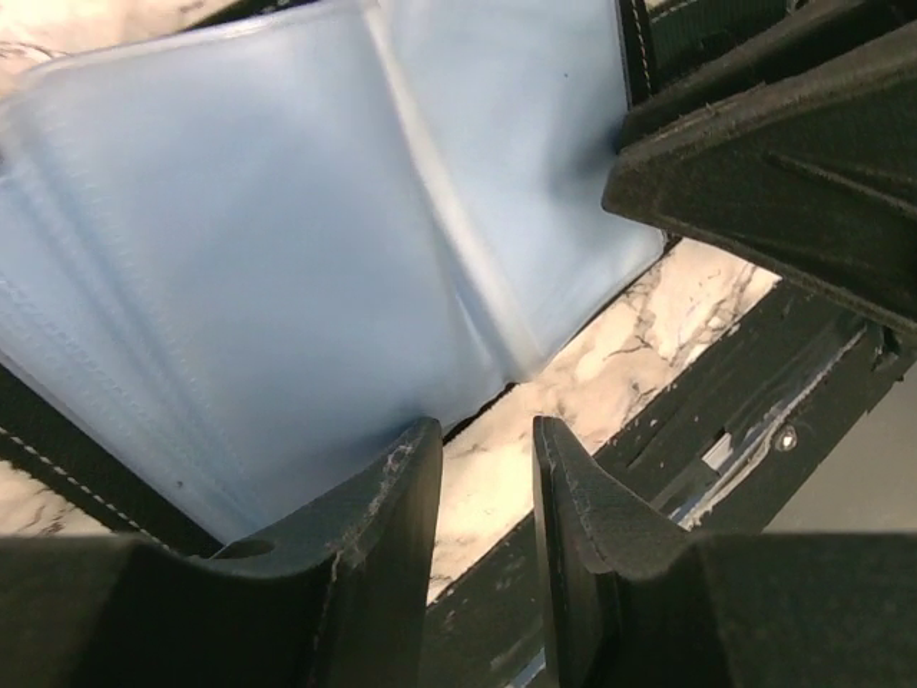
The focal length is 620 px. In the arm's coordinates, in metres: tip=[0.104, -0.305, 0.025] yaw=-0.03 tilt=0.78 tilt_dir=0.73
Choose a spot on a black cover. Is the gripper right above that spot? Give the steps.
Black cover: pixel (881, 149)
Spot straight below the gripper: (461, 411)
Error right in the picture ≈ 0.053 m
Error up in the picture ≈ 0.066 m
Picture right, in the arm's axes = (cos(yaw), sin(yaw)) = (cos(-0.03), sin(-0.03)) = (1.000, -0.030)
Picture up, in the arm's axes = (-sin(yaw), cos(yaw)) = (0.030, 1.000)
Move = error right * picture right + error up * picture up = 0.053 * (1.000, -0.030) + 0.066 * (0.030, 1.000) = (0.055, 0.064) m
Target = tip + move = (0.104, -0.305) + (0.055, 0.064) = (0.159, -0.241) m
Distance to move = sqrt(0.055^2 + 0.064^2) = 0.084 m
Lined up (within 0.02 m)? 0.084 >= 0.02, so no
